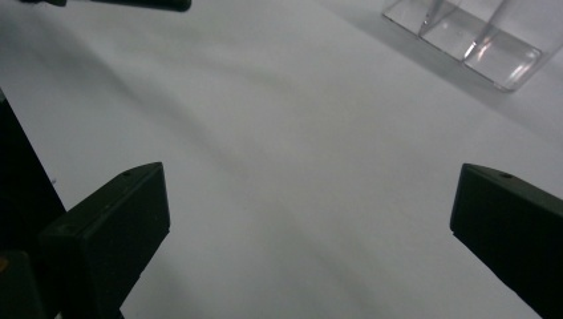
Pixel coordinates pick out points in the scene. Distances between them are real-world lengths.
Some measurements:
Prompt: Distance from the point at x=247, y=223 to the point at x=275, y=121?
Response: 7.8 cm

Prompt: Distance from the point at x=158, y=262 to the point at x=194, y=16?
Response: 22.1 cm

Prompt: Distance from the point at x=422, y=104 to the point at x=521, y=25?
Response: 11.4 cm

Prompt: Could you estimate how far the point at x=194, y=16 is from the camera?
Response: 27.2 cm

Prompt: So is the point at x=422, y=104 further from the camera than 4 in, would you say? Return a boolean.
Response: True

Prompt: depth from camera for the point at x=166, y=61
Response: 24.8 cm

